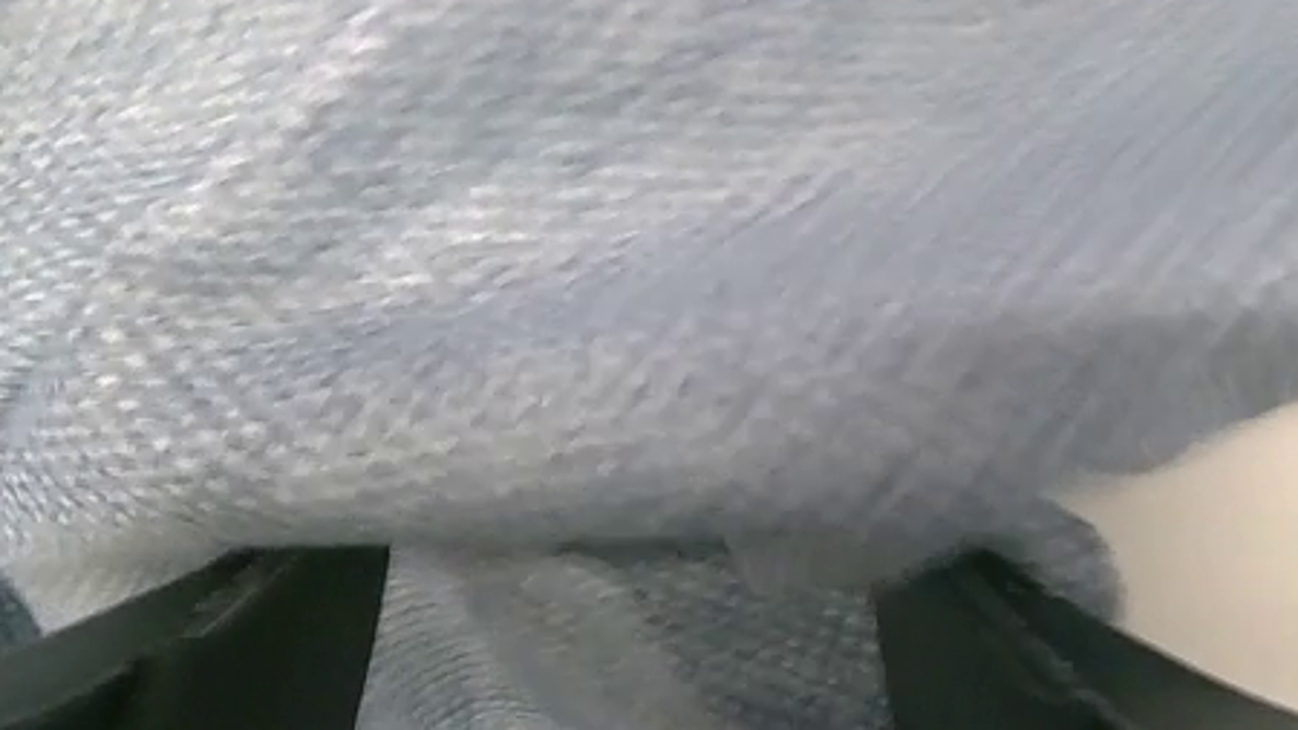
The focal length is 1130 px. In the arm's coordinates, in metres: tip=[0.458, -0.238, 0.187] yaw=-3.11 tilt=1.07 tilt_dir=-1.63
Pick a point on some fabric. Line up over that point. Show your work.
Fabric: pixel (630, 148)
Going straight down, the gripper lands at: (628, 513)
Error right in the image ≈ -0.005 m
Error up in the image ≈ 0.036 m
Image right, in the arm's axes = (cos(yaw), sin(yaw)) = (cos(-3.11), sin(-3.11)) = (-1.000, -0.032)
Image up, in the arm's axes = (-sin(yaw), cos(yaw)) = (0.032, -1.000)
Move = error right · image right + error up · image up = -0.005 · (-1.000, -0.032) + 0.036 · (0.032, -1.000) = (0.006, -0.036) m
Goal = tip + move = (0.458, -0.238) + (0.006, -0.036) = (0.464, -0.274) m
Distance to move = √(0.006² + (-0.036)²) = 0.036 m
Lined up to begin with (within 0.02 m)? 0.036 ≥ 0.02, so no
